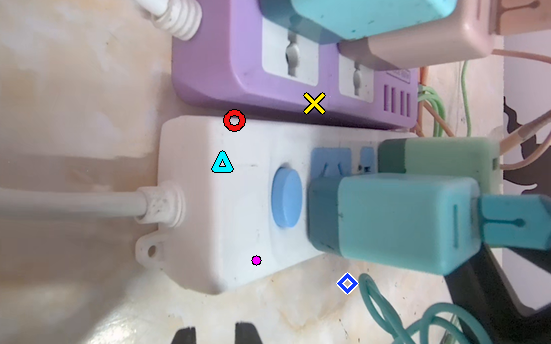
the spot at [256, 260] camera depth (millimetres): 109
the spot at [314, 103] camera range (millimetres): 134
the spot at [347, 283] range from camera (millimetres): 226
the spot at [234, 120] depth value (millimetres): 103
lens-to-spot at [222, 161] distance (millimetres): 98
